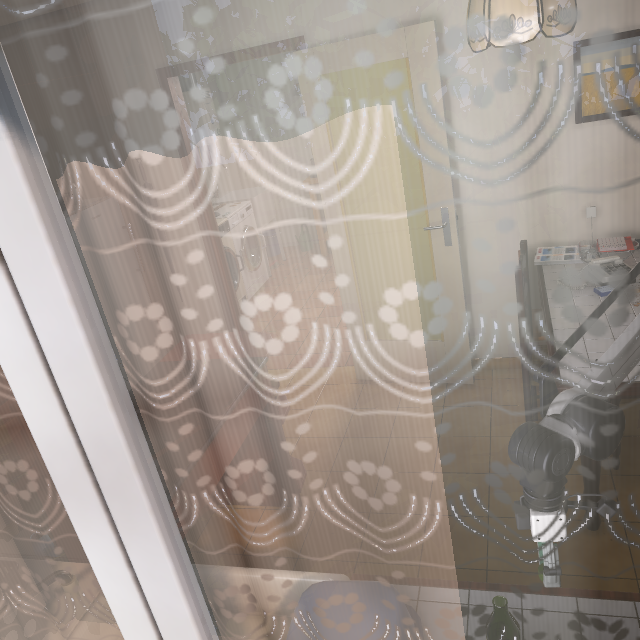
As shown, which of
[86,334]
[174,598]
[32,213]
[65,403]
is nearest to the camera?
[32,213]

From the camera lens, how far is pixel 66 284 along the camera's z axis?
54.2cm

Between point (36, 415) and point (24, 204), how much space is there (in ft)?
0.74

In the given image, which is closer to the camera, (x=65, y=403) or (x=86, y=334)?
(x=86, y=334)

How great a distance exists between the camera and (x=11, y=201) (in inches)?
20.26

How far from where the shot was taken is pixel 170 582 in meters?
0.68

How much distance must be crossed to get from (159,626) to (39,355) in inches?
14.42

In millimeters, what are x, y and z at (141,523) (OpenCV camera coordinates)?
(-191, 218, 650)

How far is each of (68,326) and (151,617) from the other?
38.8cm

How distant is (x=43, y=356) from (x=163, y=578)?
28.6 cm

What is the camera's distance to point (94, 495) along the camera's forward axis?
65.1 cm

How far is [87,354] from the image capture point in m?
0.57

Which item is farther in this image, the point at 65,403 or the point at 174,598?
the point at 174,598

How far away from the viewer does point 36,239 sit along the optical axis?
52.5cm

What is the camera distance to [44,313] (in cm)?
55.9

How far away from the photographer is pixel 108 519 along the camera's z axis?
664mm

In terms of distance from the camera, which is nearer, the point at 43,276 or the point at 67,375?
the point at 43,276

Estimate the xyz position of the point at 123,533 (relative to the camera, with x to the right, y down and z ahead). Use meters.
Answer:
(-0.216, 0.234, 0.665)

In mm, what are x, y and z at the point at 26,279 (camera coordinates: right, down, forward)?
(-265, -37, 547)

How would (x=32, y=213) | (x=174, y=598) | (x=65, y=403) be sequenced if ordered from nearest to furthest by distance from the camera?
(x=32, y=213) → (x=65, y=403) → (x=174, y=598)

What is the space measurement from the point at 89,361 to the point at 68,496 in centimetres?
18.9

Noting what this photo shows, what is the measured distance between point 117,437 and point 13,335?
13.9cm

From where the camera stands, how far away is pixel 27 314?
1.880 ft
